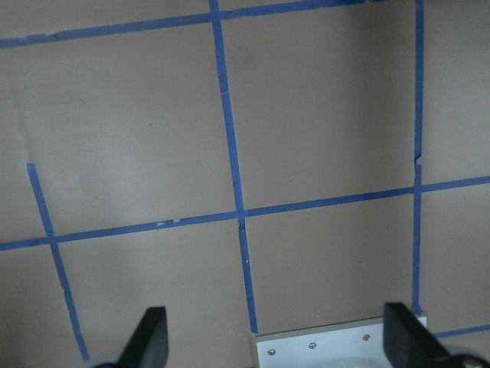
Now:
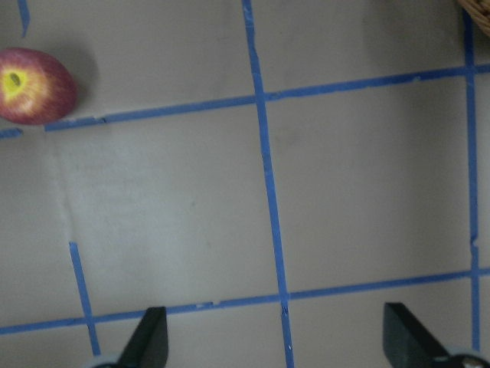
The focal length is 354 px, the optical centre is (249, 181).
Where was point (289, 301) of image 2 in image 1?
[246, 218]
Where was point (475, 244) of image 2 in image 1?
[418, 162]
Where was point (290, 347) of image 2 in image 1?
[247, 261]
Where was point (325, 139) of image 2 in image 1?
[279, 59]
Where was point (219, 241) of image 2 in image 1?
[177, 161]
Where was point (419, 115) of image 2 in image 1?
[369, 36]
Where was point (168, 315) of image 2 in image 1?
[131, 234]
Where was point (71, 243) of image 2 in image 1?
[29, 164]
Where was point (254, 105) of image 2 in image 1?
[210, 24]
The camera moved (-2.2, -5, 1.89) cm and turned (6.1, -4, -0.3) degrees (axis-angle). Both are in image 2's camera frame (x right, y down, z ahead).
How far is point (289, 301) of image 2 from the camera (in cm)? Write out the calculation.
In image 1: (246, 218)
Lens distortion: small
Corrected for the turn = (246, 218) rotated by (-6.1, 4, 0.3) degrees = (271, 257)
Parallax in y = 257 − 301 = -44 px
Pixels from centre = 257 − 181 = 76 px
Depth = (focal length × move down − pixels from centre × move ahead) ÷ parallax = (354 × (-5) − 76 × 1.89) ÷ (-44) = (-1770 − 143.64) ÷ (-44) = -1913.64 ÷ (-44) = 43.5 cm
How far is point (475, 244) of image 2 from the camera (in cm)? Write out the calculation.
In image 1: (418, 162)
Lens distortion: small
Corrected for the turn = (418, 162) rotated by (-6.1, 4, 0.3) degrees = (449, 201)
Parallax in y = 201 − 244 = -43 px
Pixels from centre = 201 − 181 = 20 px
Depth = (focal length × move down − pixels from centre × move ahead) ÷ parallax = (354 × (-5) − 20 × 1.89) ÷ (-43) = (-1770 − 37.8) ÷ (-43) = -1807.8 ÷ (-43) = 42.0 cm
